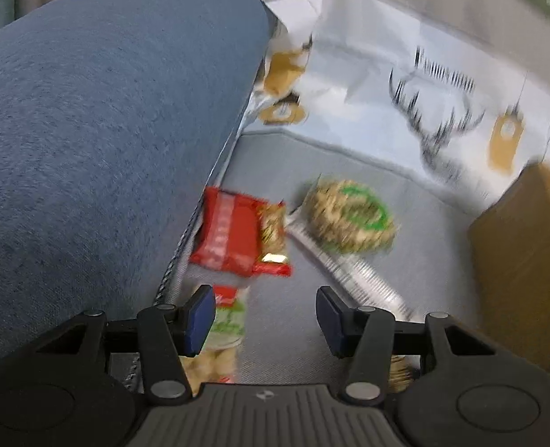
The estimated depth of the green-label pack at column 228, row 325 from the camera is 206mm.
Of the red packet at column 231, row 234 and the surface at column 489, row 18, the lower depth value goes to the red packet at column 231, row 234.
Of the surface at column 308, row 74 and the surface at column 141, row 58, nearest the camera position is the surface at column 141, row 58.
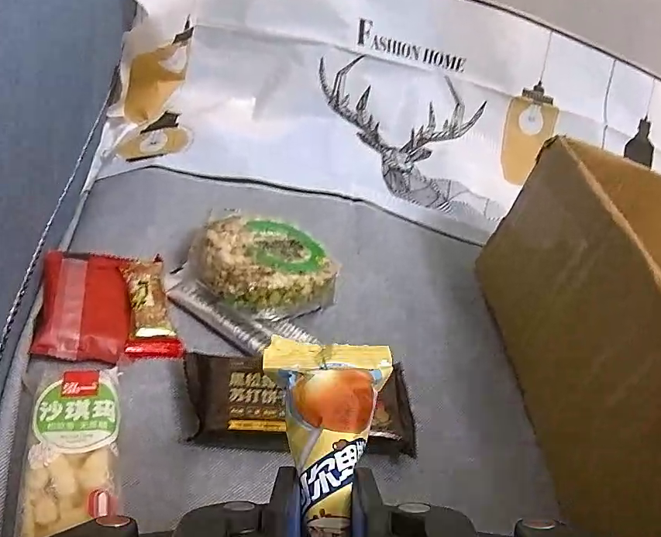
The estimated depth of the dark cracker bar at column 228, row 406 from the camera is 258mm.
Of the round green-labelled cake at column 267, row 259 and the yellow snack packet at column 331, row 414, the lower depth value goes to the yellow snack packet.
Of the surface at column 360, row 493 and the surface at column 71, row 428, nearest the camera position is the surface at column 360, row 493.
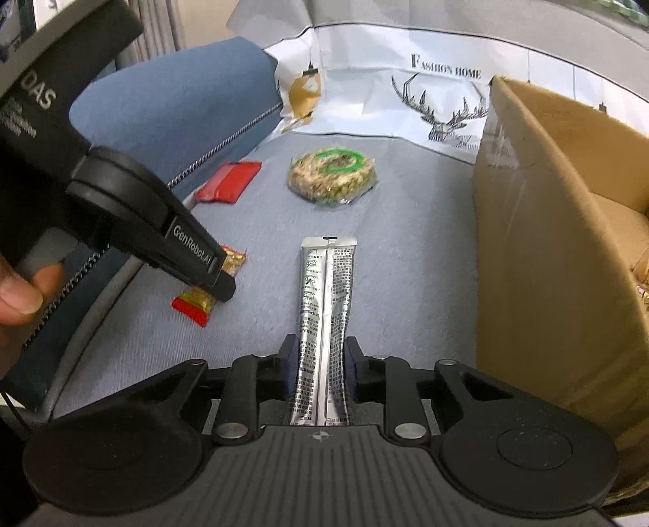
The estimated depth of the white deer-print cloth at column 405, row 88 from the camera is 440mm.
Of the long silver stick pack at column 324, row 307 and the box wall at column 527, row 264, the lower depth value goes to the box wall.
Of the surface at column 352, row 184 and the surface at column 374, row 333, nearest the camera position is the surface at column 374, row 333.
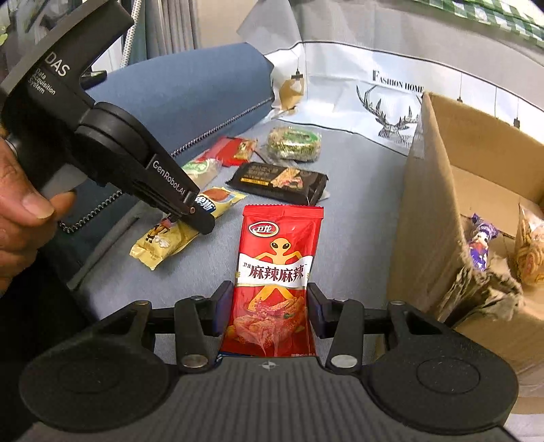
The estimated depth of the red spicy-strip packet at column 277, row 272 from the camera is 152mm.
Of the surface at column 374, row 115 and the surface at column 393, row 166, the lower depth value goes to the surface at column 393, row 166.
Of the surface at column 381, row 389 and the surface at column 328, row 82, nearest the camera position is the surface at column 381, row 389.
